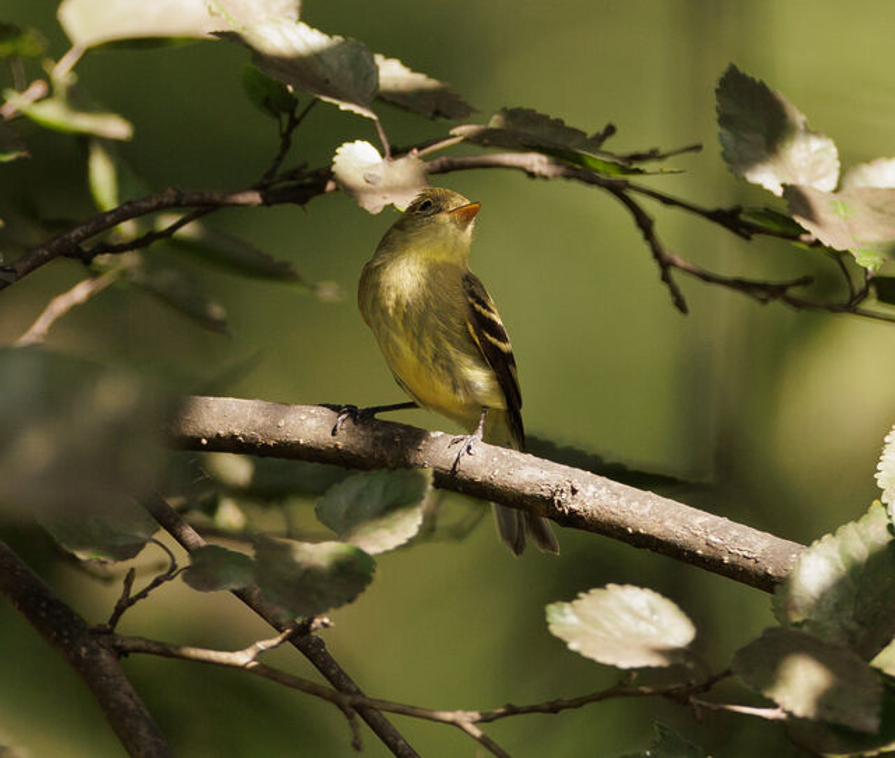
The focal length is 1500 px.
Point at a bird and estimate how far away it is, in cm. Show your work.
Pixel: (448, 336)
Endpoints: (403, 213), (523, 548)
Size in the image = sqrt((523 - 403)^2 + (548 - 213)^2) = 356 px
Actual size ≈ 14.1 cm
Depth = focal length * actual size / size in the image = 1500 * 14.1 / 356 = 59.4 cm
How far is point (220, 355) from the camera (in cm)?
64.6
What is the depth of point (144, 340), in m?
0.62
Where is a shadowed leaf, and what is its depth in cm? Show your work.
Pixel: (548, 141)
Endpoints: (450, 130), (669, 172)
Size in the image = sqrt((669 - 450)^2 + (172 - 130)^2) = 223 px
Actual size ≈ 6.4 cm
Depth = focal length * actual size / size in the image = 1500 * 6.4 / 223 = 43.0 cm
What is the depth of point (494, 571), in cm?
69.3
